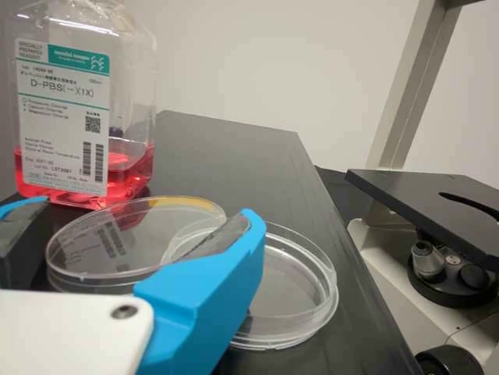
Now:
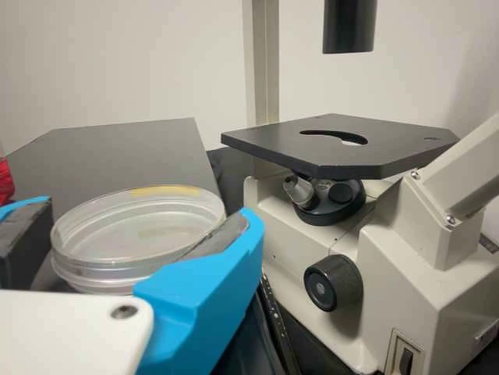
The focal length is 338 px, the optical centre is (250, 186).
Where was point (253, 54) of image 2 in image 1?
[403, 94]
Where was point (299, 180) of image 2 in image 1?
[433, 249]
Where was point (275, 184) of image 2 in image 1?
[385, 236]
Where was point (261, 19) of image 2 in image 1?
[425, 61]
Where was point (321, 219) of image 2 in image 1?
[443, 297]
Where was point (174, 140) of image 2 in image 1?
[285, 156]
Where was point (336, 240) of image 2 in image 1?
[458, 329]
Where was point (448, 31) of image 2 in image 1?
out of view
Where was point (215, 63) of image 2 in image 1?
[321, 79]
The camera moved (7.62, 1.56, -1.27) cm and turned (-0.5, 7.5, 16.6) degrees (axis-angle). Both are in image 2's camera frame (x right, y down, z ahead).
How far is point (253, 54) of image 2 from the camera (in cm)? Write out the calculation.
Match in image 1: (403, 94)
Lens distortion: small
Corrected for the turn = (403, 94) rotated by (0.5, -7.5, -16.6) degrees = (322, 63)
Shift in x = 322 - 253 = 69 px
Pixels from centre = 322 - 250 = 72 px
Depth = (focal length * move right - pixels from centre * move ahead) / shift = (338 * 7.62 - 72 * (-1.27)) / 69 = (2575.56 - (-91.44)) / 69 = 2667 / 69 = 38.7 cm
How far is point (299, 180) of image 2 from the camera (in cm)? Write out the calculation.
Match in image 1: (433, 249)
Lens distortion: small
Corrected for the turn = (433, 249) rotated by (0.5, -7.5, -16.6) degrees = (389, 197)
Shift in x = 389 - 299 = 90 px
Pixels from centre = 389 - 250 = 139 px
Depth = (focal length * move right - pixels from centre * move ahead) / shift = (338 * 7.62 - 139 * (-1.27)) / 90 = (2575.56 - (-176.53)) / 90 = 2752.09 / 90 = 30.6 cm
